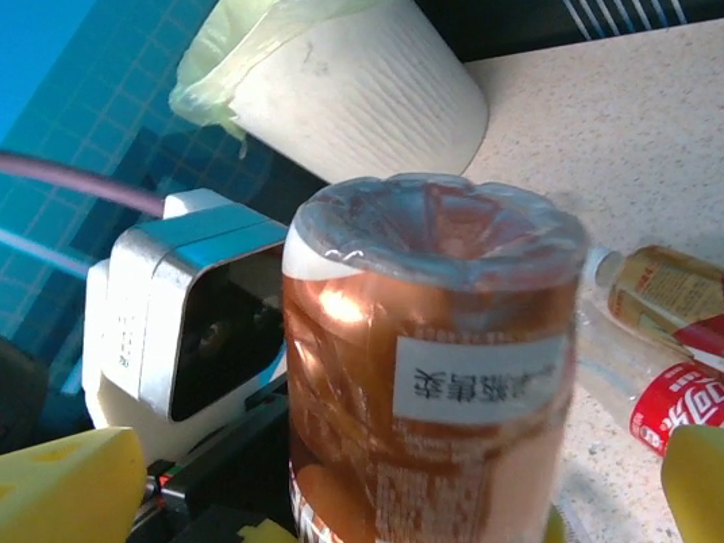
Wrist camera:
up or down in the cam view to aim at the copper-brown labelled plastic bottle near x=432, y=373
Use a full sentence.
For the jaws to point directly at the copper-brown labelled plastic bottle near x=432, y=373, the camera frame direction is up.
